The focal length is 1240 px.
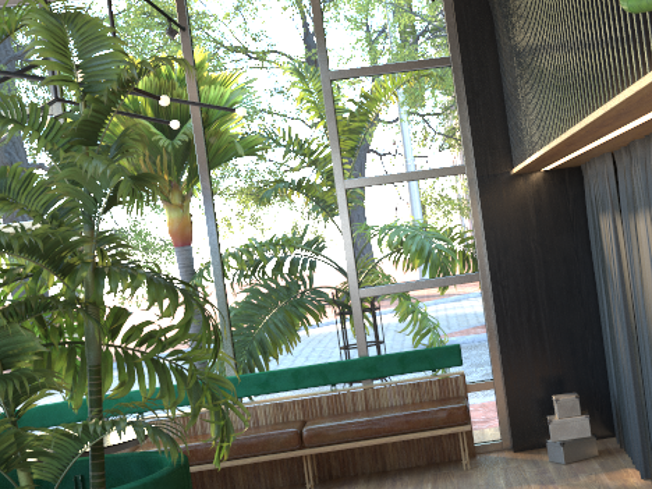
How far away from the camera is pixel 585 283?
8944 mm

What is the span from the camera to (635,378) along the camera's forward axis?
7.41 m

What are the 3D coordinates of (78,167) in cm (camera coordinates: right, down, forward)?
(-108, -34, 578)

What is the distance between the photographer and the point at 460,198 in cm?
924

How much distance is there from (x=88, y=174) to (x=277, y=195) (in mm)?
4087

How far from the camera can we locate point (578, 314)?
895 centimetres

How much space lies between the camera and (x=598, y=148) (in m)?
6.56

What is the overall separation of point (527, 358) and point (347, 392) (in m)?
1.33

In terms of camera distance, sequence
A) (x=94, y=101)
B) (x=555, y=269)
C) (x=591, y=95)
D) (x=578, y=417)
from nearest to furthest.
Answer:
(x=591, y=95), (x=94, y=101), (x=578, y=417), (x=555, y=269)

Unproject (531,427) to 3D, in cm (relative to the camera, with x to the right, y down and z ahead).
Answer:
(150, 134, 899)

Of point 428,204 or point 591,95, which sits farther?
point 428,204

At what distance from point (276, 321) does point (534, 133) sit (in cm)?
303

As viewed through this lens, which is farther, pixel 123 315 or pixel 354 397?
pixel 354 397

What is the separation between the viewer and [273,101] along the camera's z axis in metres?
9.35

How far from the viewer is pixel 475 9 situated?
8.98m

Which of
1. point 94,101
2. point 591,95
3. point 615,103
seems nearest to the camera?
point 615,103

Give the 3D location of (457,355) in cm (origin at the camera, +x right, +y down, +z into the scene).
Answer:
(96, 82, 907)

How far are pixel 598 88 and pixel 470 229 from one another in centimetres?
492

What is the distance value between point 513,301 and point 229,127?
2.46 m

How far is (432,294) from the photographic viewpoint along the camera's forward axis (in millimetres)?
9270

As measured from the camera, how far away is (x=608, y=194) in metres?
7.40

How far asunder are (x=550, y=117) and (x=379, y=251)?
339 cm

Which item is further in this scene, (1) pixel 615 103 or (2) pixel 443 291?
(2) pixel 443 291
